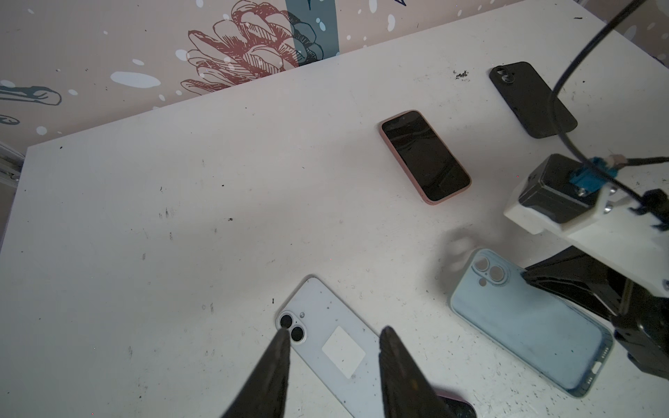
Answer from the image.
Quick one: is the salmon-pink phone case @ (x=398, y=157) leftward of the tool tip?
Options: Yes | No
No
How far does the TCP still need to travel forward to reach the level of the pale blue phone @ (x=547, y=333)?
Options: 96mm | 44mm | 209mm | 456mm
96mm
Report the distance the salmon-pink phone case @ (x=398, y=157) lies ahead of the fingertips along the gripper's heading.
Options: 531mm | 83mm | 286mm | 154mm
286mm
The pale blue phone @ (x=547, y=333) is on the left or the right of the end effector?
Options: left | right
right
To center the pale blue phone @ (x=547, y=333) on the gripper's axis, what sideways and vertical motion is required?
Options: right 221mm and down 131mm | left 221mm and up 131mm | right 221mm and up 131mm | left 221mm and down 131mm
right 221mm and down 131mm
